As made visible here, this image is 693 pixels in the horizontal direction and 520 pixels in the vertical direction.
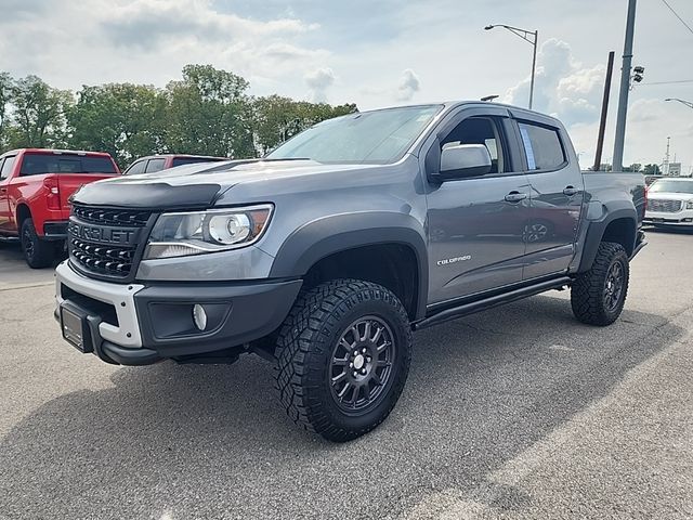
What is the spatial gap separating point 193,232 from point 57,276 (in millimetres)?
1191

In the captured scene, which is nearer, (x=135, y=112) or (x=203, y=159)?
(x=203, y=159)

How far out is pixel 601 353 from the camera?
4.23 metres

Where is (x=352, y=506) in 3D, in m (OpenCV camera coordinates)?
(0.03, 1.04, 2.24)

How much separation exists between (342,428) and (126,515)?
1.04 m

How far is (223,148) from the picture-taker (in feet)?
180

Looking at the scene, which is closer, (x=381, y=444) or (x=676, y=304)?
(x=381, y=444)

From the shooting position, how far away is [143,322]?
2.36 meters

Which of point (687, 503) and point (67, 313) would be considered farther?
point (67, 313)

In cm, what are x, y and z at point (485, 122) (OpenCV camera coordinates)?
(103, -101, 391)

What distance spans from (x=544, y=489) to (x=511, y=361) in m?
1.74

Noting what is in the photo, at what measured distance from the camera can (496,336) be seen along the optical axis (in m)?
4.72

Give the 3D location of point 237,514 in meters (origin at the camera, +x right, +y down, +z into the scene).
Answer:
(-0.45, 1.05, 2.19)

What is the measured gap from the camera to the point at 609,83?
24.7 metres

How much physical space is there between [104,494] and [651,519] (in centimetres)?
231

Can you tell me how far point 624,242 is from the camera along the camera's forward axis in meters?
5.43

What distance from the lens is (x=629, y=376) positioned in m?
3.74

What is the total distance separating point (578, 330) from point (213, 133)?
53.5 meters

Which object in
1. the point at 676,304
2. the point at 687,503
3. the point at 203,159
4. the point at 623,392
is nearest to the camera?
the point at 687,503

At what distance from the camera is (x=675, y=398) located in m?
3.39

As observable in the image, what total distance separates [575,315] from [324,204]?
11.4ft

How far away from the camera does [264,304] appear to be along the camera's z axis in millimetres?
2416

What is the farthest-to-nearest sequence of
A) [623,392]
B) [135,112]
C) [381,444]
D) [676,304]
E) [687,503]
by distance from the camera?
1. [135,112]
2. [676,304]
3. [623,392]
4. [381,444]
5. [687,503]
